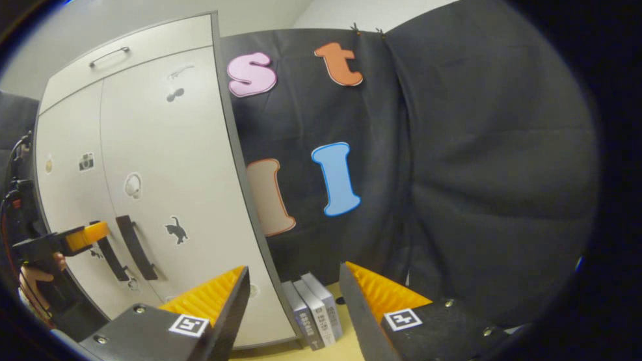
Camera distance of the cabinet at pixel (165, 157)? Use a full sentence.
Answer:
The camera sees the cabinet at pixel (165, 157) at a depth of 28.0 centimetres.
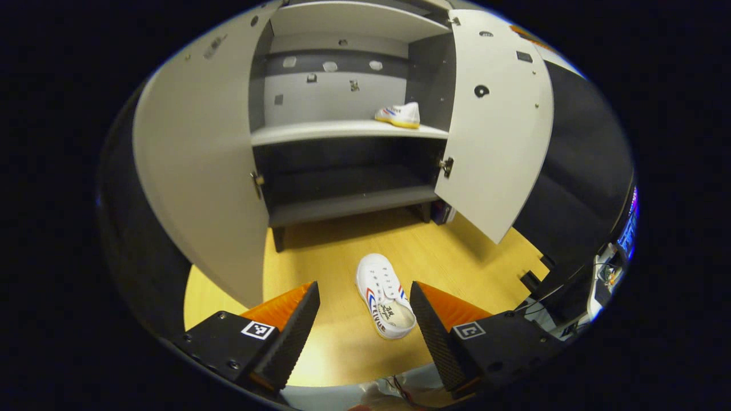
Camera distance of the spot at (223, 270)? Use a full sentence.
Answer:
The camera sees the spot at (223, 270) at a depth of 14.9 centimetres.
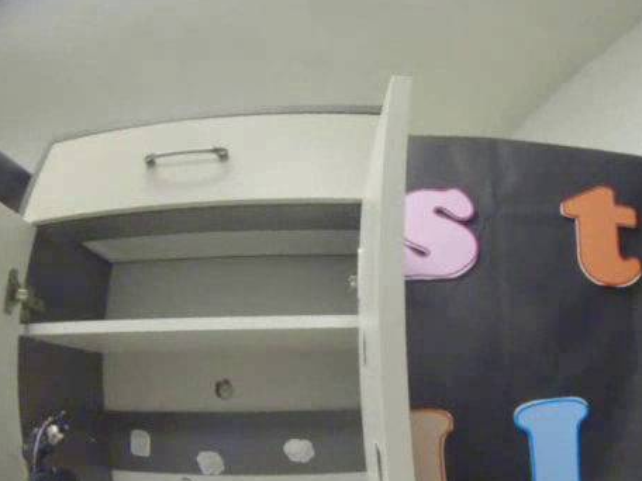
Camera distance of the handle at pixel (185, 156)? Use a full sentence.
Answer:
The camera sees the handle at pixel (185, 156) at a depth of 59.9 centimetres.
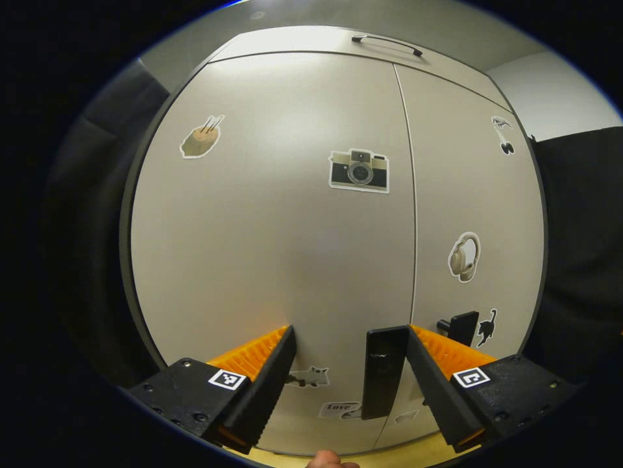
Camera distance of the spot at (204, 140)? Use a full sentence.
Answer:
The camera sees the spot at (204, 140) at a depth of 14.0 centimetres.
